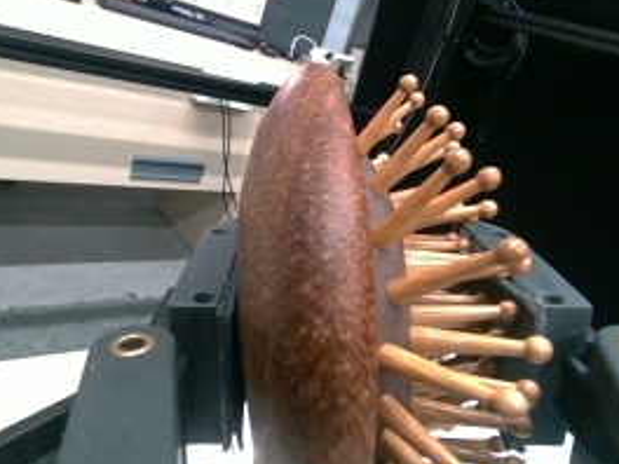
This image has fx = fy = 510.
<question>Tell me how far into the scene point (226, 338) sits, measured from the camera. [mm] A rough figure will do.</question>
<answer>From where the picture was taken, point (226, 338) is about 78 mm away.</answer>
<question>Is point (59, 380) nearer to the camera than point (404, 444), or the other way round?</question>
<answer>Comparing point (404, 444) and point (59, 380), the smaller distance from the camera belongs to point (404, 444).</answer>
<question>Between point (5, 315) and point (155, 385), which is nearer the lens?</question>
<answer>Weighing point (155, 385) against point (5, 315) for camera distance, the nearer is point (155, 385).</answer>
